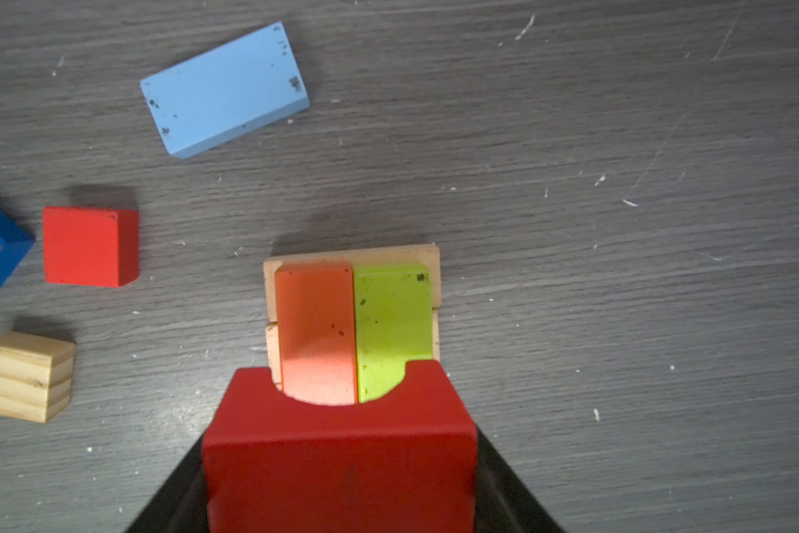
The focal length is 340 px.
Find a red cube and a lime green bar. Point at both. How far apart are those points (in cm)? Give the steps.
Red cube: pixel (88, 246), depth ≈ 13.7 cm
Lime green bar: pixel (394, 322), depth ≈ 12.7 cm
Offset across the image ≈ 12.7 cm
Depth offset = 13.7 − 12.7 = 1.0 cm
Total distance = √(offset across the image² + depth offset²) = √(12.7² + 1.0²) = 12.7 cm
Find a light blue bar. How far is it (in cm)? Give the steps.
Pixel: (225, 88)
Edge pixels: (155, 122), (296, 63)
Apparent size = √((296 − 155)² + (122 − 63)²) = 153 px
Real size ≈ 6.0 cm
Depth = focal length × real size ÷ apparent size = 340 × 6.0 ÷ 153 = 13.3 cm
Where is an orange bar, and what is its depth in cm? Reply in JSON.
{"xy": [315, 332], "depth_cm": 12.6}
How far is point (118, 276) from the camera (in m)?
0.141
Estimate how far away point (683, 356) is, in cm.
16.1
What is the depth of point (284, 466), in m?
0.068
